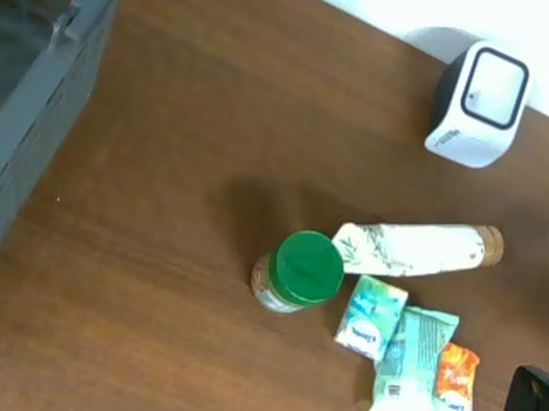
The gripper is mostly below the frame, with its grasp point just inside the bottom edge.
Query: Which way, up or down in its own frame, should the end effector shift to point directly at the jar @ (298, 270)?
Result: To aim directly at the jar @ (298, 270), the end effector must shift, in its own frame, down.
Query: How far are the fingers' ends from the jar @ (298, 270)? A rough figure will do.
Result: From the fingertips, the distance to the jar @ (298, 270) comes to 0.41 m.
